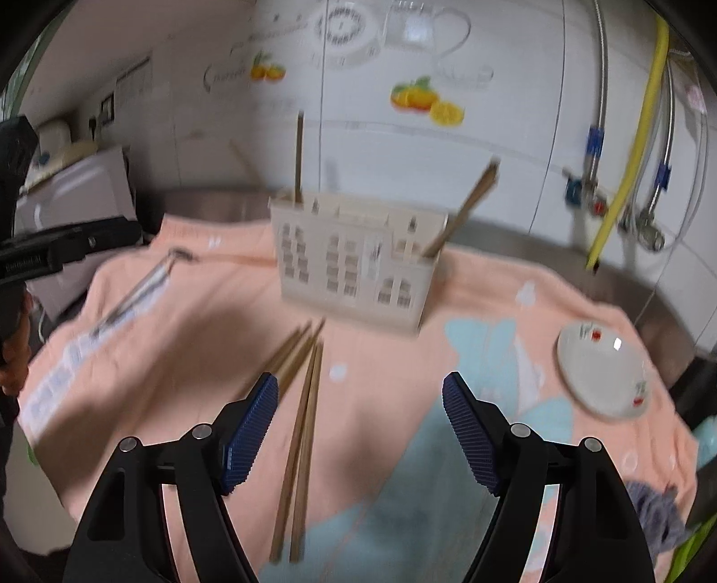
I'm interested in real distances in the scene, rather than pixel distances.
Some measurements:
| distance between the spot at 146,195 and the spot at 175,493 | 613 mm. |
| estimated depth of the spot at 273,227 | 309 mm. |
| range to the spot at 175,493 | 156 mm. |
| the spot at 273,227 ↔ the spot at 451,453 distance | 306 mm. |
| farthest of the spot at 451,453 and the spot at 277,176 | The spot at 277,176. |
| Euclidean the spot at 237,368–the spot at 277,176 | 310 mm. |
